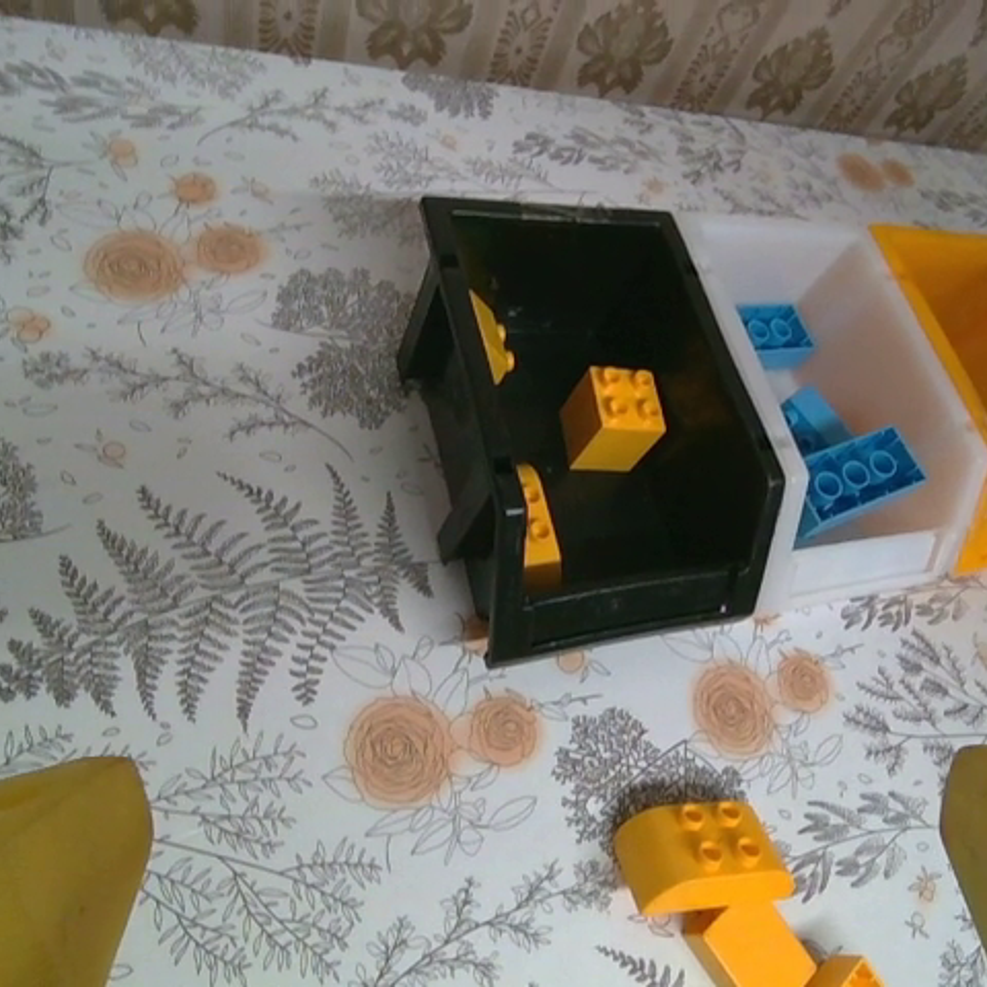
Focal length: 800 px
<question>Would turning the camera right swing it toward or away from the white bin near [876, 369]?</question>
<answer>toward</answer>
<question>After flipping this image so left swaps with right, is the black container near [667, 539] on the right or left?</question>
<answer>left</answer>
